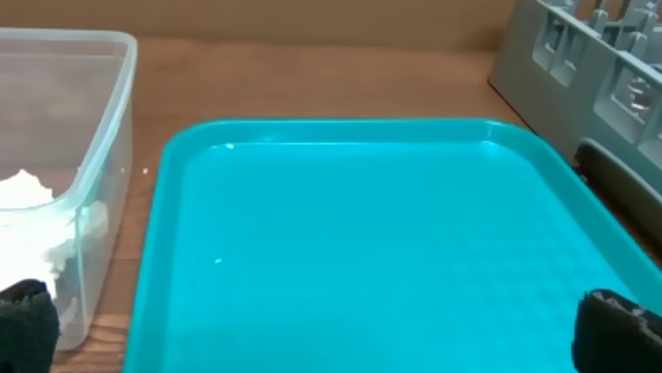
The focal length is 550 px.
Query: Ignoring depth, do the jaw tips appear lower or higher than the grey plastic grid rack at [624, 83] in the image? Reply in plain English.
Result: The jaw tips are lower in the image.
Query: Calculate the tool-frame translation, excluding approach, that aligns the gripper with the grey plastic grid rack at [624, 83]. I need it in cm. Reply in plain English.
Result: The in-plane displacement from the gripper axis to the grey plastic grid rack at [624, 83] amounts to 22.2 centimetres to the right and 7.8 centimetres down.
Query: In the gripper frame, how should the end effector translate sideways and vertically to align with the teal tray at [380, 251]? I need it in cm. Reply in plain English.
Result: The alignment correction needed for the teal tray at [380, 251] in gripper coordinates is 3.9 centimetres to the right and 15.3 centimetres down.
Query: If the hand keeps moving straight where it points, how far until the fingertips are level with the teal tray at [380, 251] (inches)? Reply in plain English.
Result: Measured along the approach axis, the fingertips are short of the teal tray at [380, 251] by 7.9 inches.
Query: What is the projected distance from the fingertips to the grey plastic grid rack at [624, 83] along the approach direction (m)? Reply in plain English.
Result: The forward offset of the grey plastic grid rack at [624, 83] from the gripper's fingertips along the tool axis is 0.294 metres.
